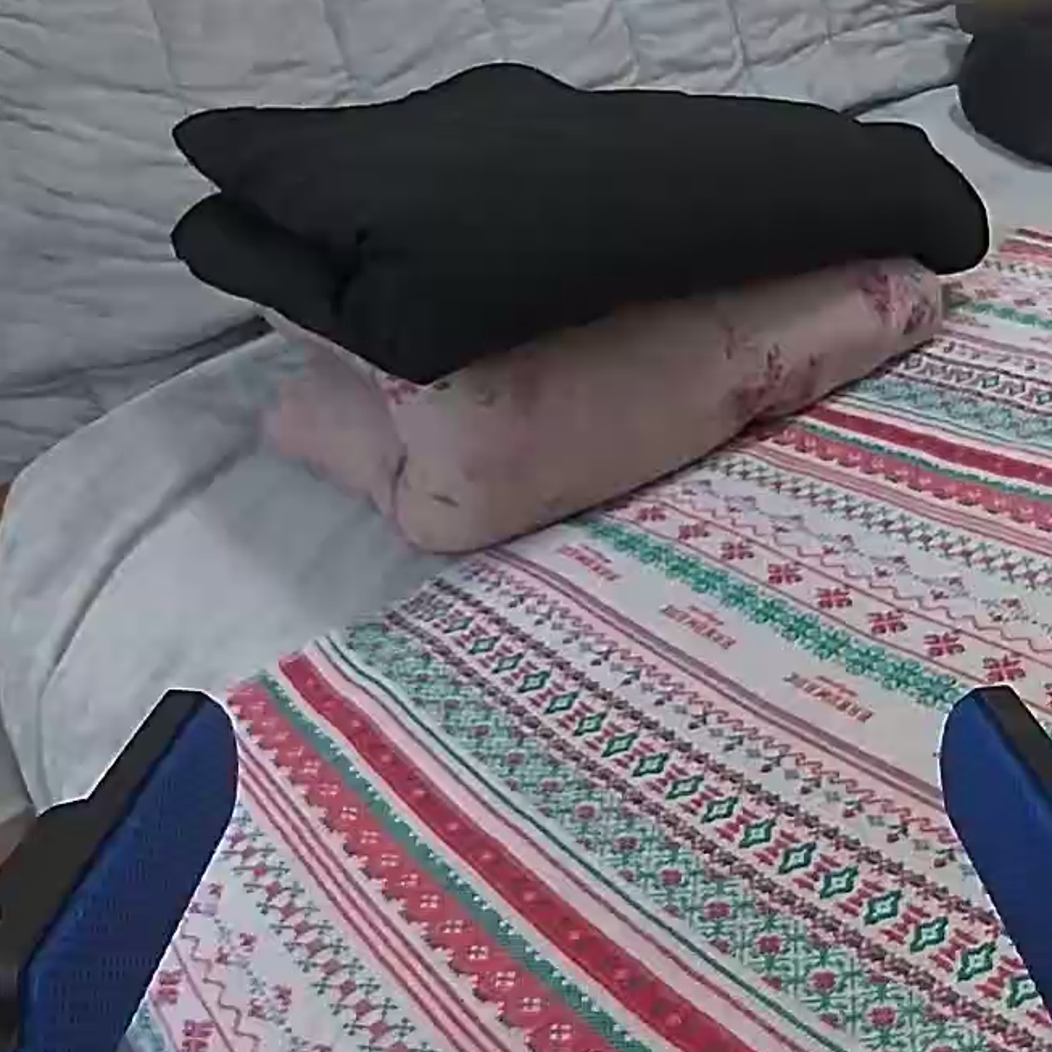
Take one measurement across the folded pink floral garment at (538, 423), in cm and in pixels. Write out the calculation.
Actual span ≈ 33.8 cm
Edge pixels: (280, 454), (840, 389)
Span in the image = sqrt((840 - 280)^2 + (454 - 389)^2) = 564 px
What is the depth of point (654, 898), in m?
0.296
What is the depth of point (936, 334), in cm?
59.4
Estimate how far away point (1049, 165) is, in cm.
85.7
